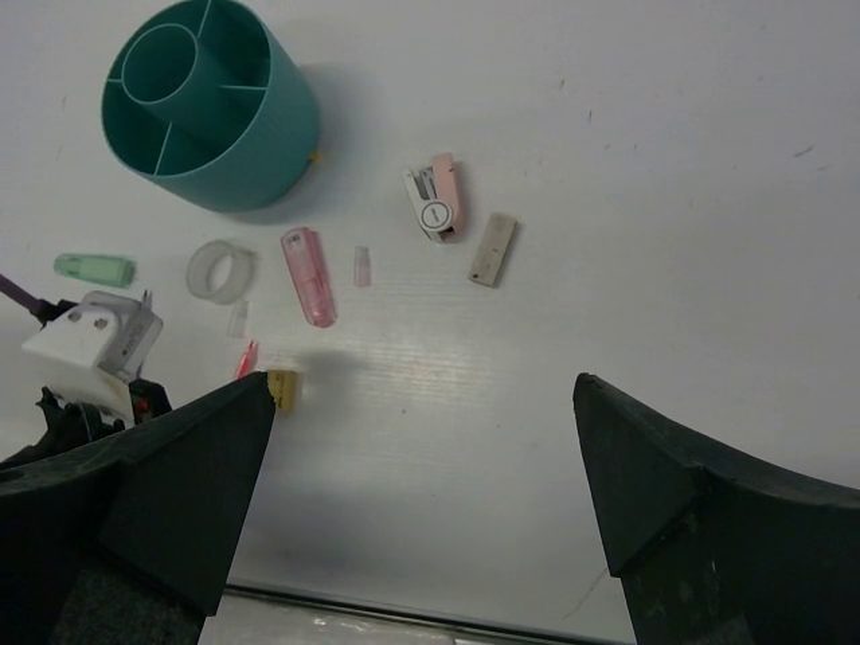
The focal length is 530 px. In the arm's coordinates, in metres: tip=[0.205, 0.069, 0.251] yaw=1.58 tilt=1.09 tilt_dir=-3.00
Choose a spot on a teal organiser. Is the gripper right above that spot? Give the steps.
Teal organiser: at (210, 113)
Going straight down, the gripper lands at: (522, 412)
Gap right in the image: about -0.209 m
Gap up in the image: about 0.213 m
Image right, in the arm's axes = (cos(yaw), sin(yaw)) = (cos(1.58), sin(1.58)) = (-0.009, 1.000)
Image up, in the arm's axes = (-sin(yaw), cos(yaw)) = (-1.000, -0.009)
Move = gap right * image right + gap up * image up = -0.209 * (-0.009, 1.000) + 0.213 * (-1.000, -0.009) = (-0.211, -0.211) m
New position = tip + move = (0.205, 0.069) + (-0.211, -0.211) = (-0.006, -0.142) m
Length of the move = sqrt((-0.211)^2 + (-0.211)^2) = 0.298 m
Lined up (within 0.02 m)? 0.298 >= 0.02, so no
